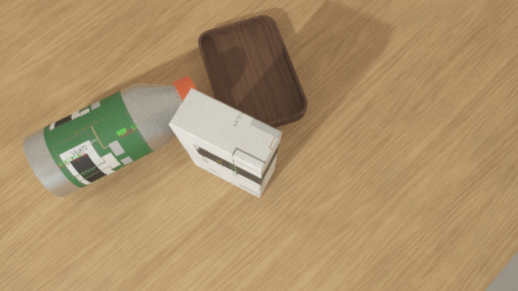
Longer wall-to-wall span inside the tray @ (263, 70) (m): 0.097
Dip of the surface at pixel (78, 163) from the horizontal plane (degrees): 44
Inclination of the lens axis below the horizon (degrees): 73
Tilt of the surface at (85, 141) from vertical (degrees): 71
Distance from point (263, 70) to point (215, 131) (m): 0.135
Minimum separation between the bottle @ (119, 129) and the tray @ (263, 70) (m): 0.012
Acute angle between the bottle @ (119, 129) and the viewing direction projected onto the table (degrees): 60
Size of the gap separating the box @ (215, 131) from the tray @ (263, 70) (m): 0.009
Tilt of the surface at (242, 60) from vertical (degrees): 90
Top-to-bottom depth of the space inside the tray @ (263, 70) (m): 0.010
